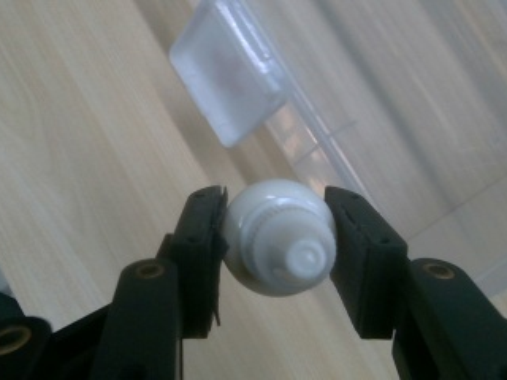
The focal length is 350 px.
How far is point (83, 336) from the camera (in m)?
0.063
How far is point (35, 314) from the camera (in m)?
0.235
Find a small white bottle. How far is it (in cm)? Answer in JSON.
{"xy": [279, 230], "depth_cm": 7.8}
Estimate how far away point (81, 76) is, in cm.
25.0
